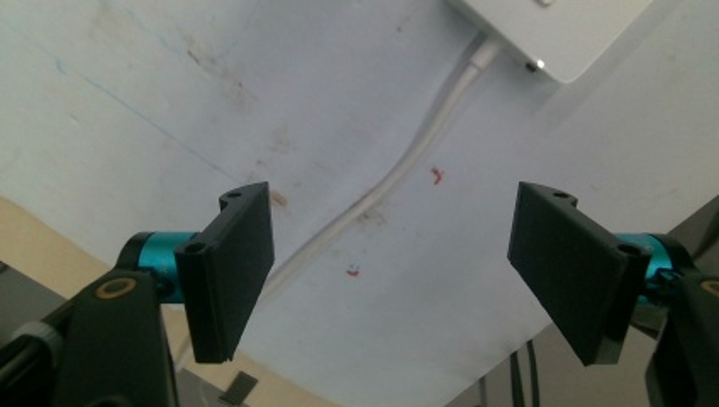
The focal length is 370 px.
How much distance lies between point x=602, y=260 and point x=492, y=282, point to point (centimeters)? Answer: 20.7 cm
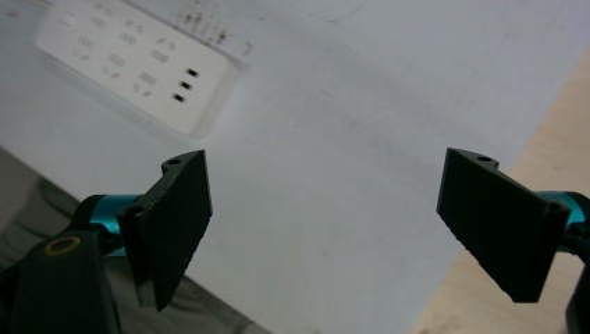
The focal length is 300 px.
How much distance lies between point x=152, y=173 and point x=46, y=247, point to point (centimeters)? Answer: 28.9 cm
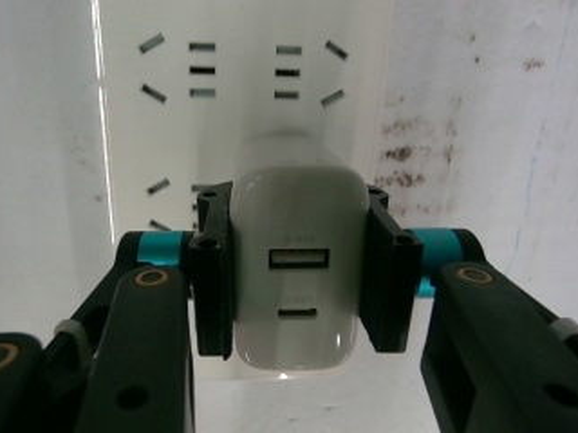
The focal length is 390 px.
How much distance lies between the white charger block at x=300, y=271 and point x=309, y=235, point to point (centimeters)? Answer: 0.9 cm
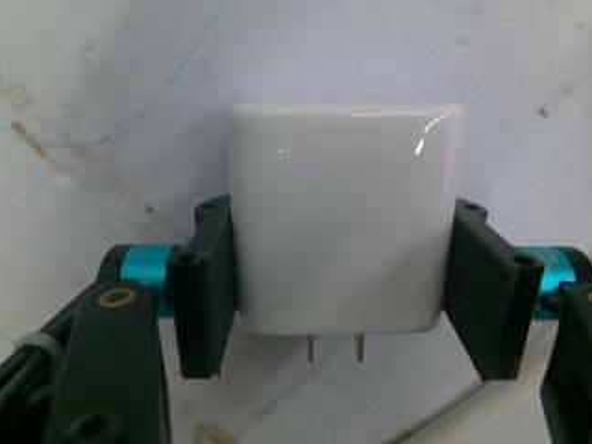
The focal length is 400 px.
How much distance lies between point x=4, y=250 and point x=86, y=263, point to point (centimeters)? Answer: 2.2 cm
